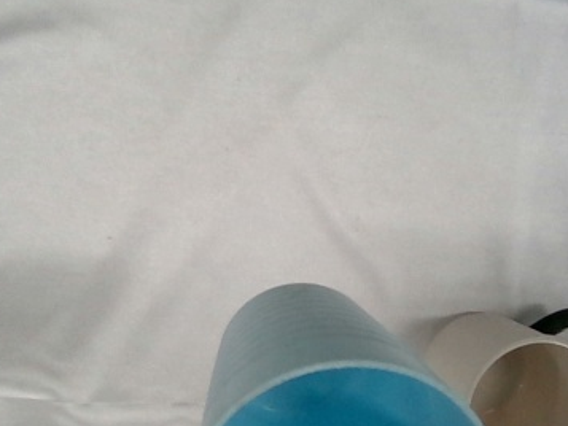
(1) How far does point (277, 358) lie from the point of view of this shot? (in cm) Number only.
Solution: 14.2
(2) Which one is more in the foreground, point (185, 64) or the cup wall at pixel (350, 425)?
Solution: cup wall at pixel (350, 425)
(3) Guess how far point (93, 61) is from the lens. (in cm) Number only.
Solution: 41.5
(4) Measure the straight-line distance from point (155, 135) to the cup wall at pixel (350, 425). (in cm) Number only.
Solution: 27.3
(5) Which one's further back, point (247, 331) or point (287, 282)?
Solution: point (287, 282)
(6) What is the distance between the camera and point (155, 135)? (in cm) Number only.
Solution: 42.4
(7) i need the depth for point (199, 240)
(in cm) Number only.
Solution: 43.3
